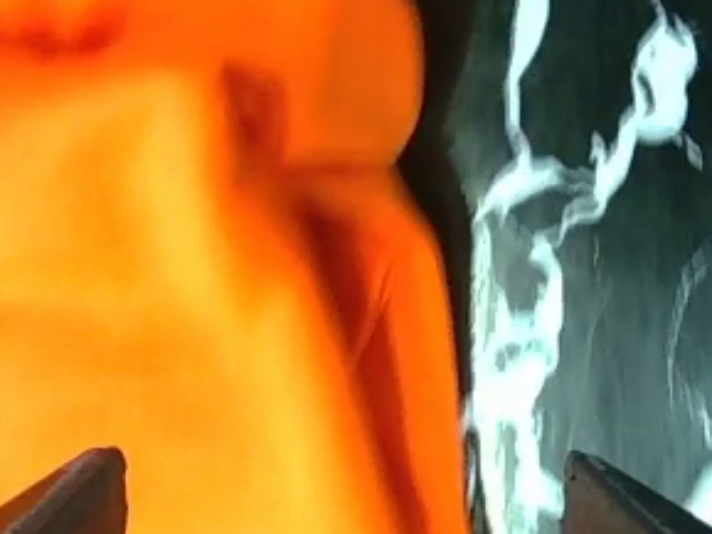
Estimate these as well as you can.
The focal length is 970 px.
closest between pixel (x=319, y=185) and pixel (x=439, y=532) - pixel (x=319, y=185)
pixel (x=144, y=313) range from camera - 20.2 cm
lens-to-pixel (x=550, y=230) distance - 20.3 cm
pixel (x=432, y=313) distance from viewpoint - 21.0 cm
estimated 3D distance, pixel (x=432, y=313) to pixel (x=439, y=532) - 5.3 cm
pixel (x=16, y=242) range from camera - 20.5 cm
